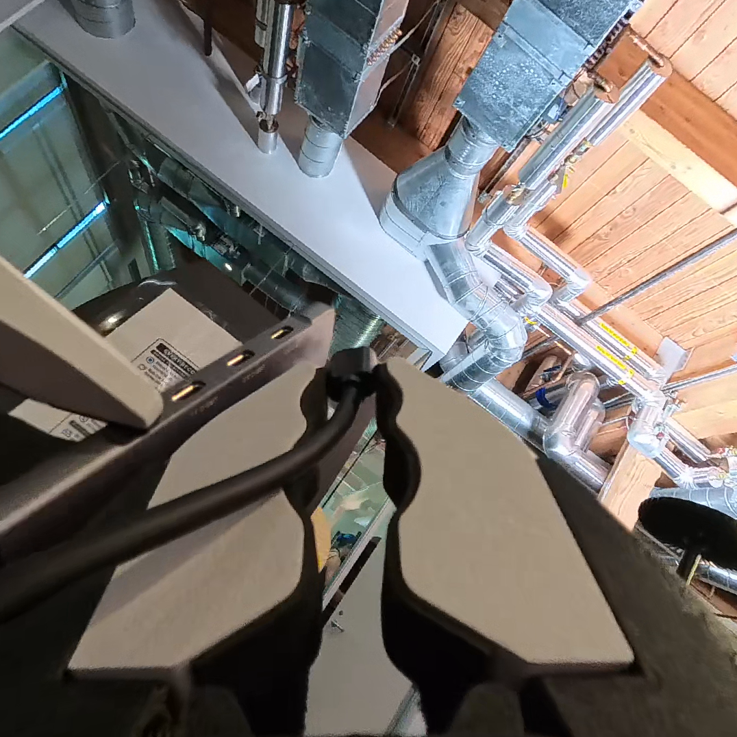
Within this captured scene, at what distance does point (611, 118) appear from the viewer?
2.198 metres

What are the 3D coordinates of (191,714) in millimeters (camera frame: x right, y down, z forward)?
(-19, 37, 56)

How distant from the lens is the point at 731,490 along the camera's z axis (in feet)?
9.507

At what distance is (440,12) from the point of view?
273.6 cm

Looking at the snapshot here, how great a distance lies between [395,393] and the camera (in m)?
0.113

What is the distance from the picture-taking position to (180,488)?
0.088m

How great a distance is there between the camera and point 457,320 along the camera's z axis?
10.341 feet

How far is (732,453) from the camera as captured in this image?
9.711ft

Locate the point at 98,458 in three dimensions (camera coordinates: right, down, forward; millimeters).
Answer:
(-46, 16, 92)

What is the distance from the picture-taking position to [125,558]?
0.072 metres

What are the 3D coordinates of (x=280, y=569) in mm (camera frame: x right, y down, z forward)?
(-12, 28, 74)

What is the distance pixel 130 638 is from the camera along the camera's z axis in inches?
2.53
